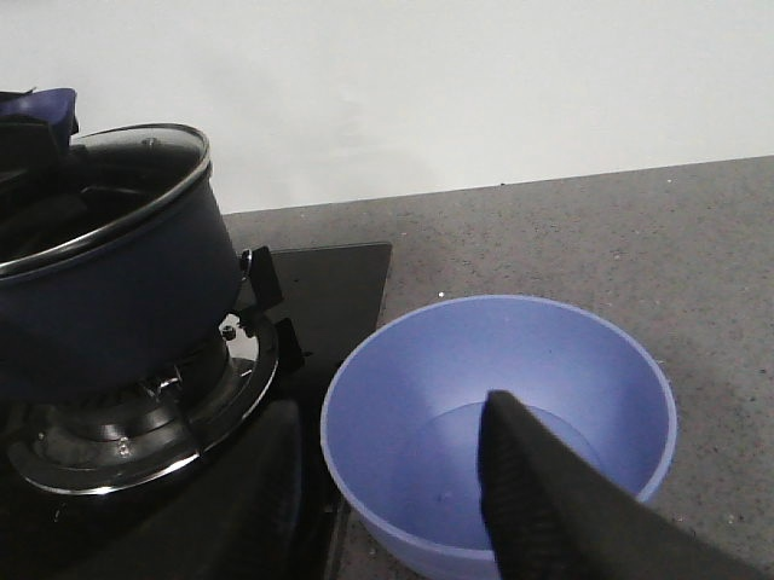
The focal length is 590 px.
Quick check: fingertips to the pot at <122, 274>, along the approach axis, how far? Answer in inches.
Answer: The forward offset of the pot at <122, 274> from the gripper's fingertips along the approach axis is 7.0 inches.
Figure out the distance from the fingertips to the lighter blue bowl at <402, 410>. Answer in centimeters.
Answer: Measured from the fingertips, the lighter blue bowl at <402, 410> is 21.1 centimeters away.
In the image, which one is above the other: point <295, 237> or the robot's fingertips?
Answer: In the image, point <295, 237> is above the robot's fingertips.
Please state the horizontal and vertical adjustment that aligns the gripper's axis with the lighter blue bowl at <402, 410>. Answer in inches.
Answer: In the tool frame, pointing the fingers straight at the lighter blue bowl at <402, 410> calls for a shift of 0.3 inches right and 4.4 inches down.
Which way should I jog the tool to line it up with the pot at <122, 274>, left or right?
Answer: Relative to the gripper, the pot at <122, 274> is on the left.
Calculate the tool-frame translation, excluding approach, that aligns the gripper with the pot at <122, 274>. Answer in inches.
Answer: To center the pot at <122, 274> on the tool axis, the gripper moves 5.1 inches left and 1.2 inches down.
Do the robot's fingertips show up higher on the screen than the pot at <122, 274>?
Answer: No.
